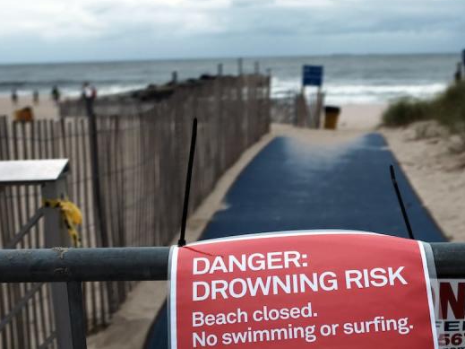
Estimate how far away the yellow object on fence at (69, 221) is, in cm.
329.5
